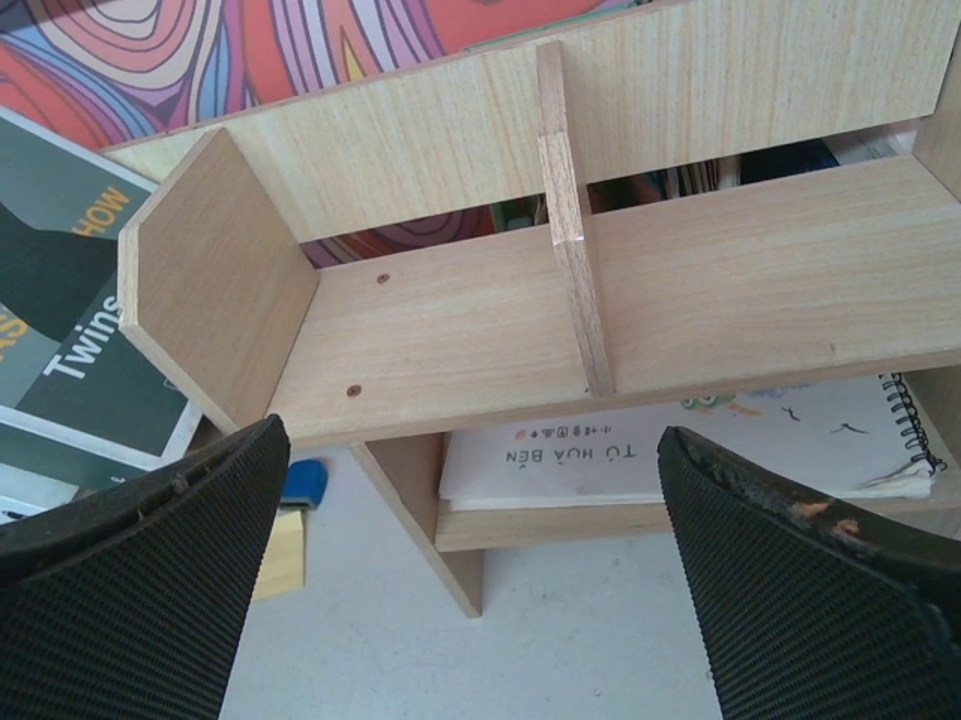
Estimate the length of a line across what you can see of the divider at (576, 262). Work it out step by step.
True size: about 16.8 cm
Endpoints: (544, 44), (597, 395)
Size in pixels = sqrt((597 - 544)^2 + (395 - 44)^2) = 355 px
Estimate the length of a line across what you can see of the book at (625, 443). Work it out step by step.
True size: about 28.4 cm
Endpoints: (448, 449), (925, 435)
Size in pixels = sqrt((925 - 448)^2 + (449 - 435)^2) = 477 px
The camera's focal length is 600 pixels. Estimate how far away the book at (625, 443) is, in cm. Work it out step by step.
Distance = focal length * true size / size in pixels = 600 * 28.4 / 477 = 35.7 cm
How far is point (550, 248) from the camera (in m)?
0.356
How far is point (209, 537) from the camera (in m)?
0.108
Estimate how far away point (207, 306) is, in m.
0.294
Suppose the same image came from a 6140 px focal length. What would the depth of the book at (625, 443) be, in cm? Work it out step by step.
Distance = focal length * true size / size in pixels = 6140 * 28.4 / 477 = 365.6 cm
